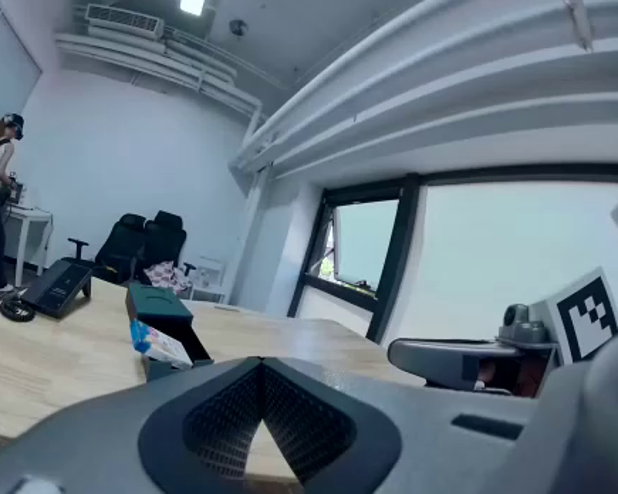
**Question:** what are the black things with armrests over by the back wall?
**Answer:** they look like office chairs.

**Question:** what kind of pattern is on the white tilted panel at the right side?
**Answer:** black and white blocky squares

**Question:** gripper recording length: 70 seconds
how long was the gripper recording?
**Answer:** the recording was 70 seconds long.

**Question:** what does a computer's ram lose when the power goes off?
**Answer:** the data stored in it

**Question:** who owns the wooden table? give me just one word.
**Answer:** unknown

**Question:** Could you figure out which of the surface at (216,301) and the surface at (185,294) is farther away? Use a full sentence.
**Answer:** Of the surface at (216,301) and the surface at (185,294), the camera is farther from the surface at (216,301).

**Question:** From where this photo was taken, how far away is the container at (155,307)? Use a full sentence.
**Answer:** Looking through the camera, the container at (155,307) is about 0.46 m away.

